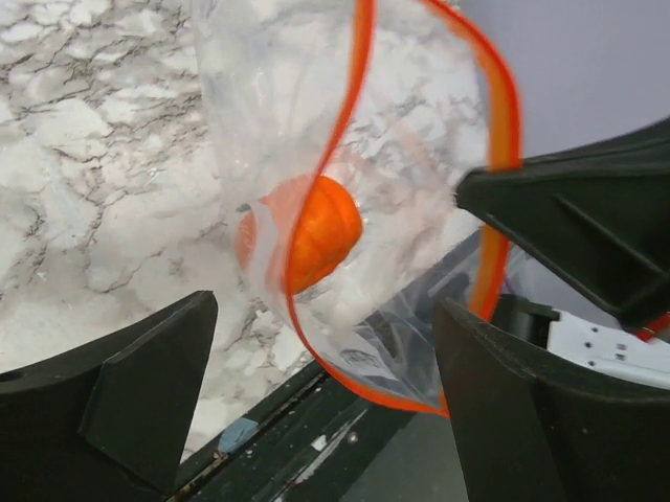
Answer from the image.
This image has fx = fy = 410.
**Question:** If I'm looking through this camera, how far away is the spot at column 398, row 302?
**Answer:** 498 mm

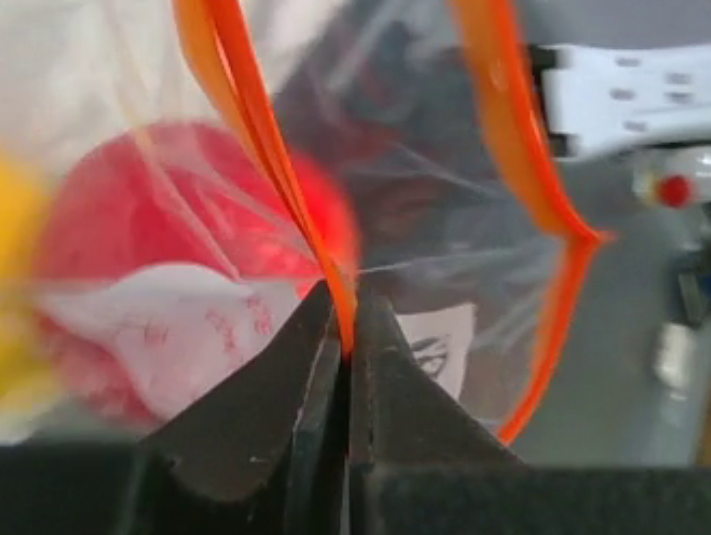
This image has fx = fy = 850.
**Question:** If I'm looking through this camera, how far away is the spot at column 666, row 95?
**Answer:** 434 mm

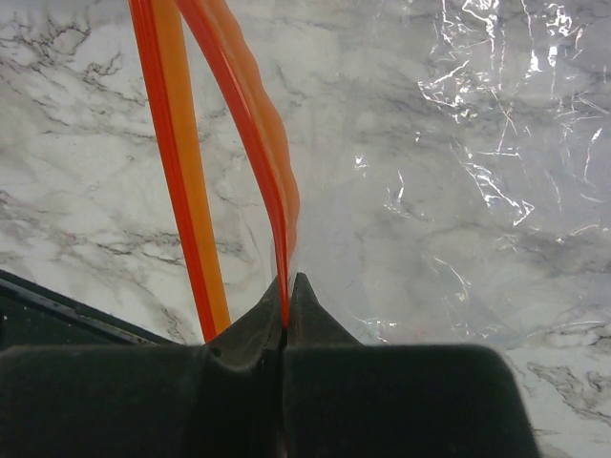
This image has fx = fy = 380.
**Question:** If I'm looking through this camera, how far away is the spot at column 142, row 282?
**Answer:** 313 mm

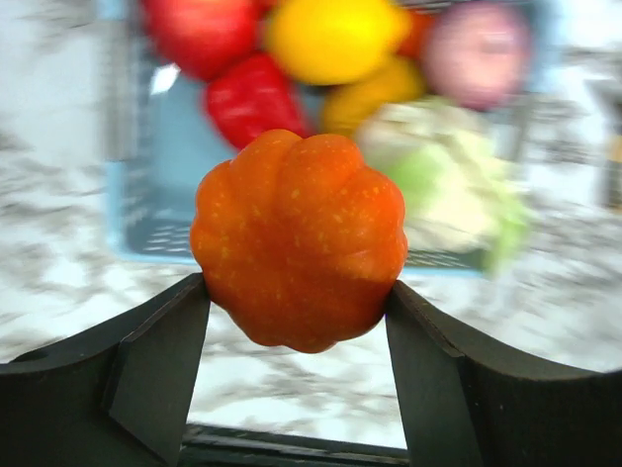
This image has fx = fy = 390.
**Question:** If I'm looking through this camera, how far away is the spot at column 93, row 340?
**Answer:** 84 mm

